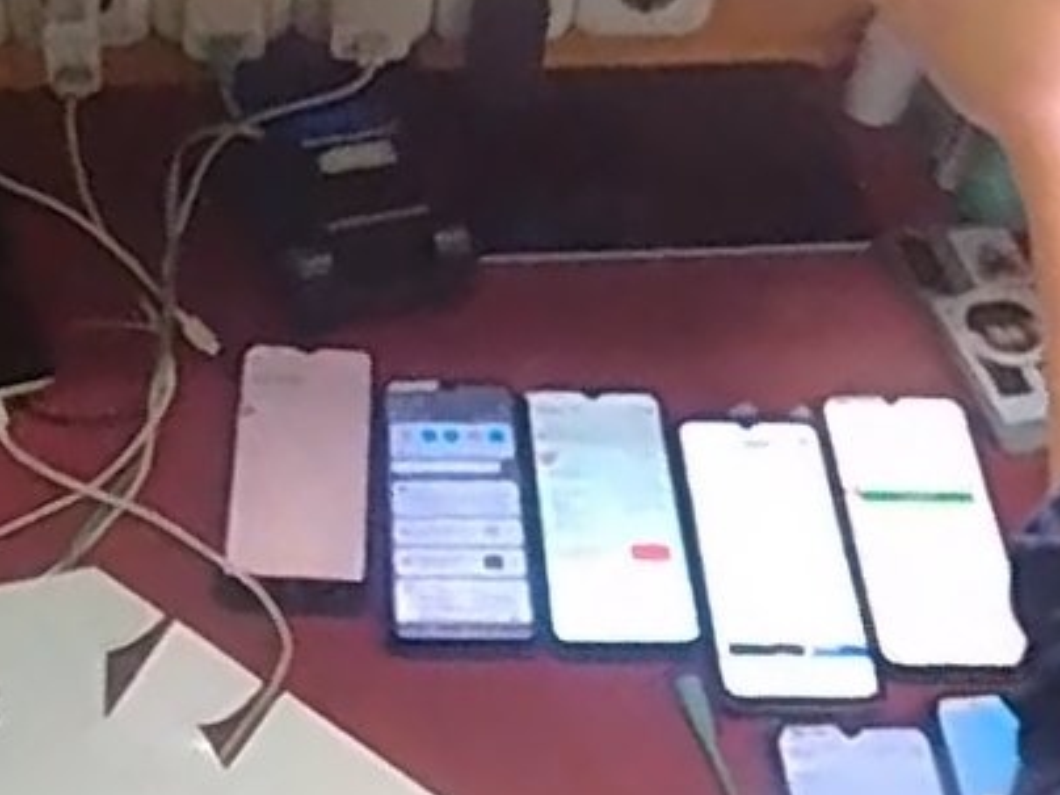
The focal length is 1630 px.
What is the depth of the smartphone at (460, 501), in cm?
82.9
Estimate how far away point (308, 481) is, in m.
0.84
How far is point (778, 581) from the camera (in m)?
0.81
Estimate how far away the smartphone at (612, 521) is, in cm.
82.8
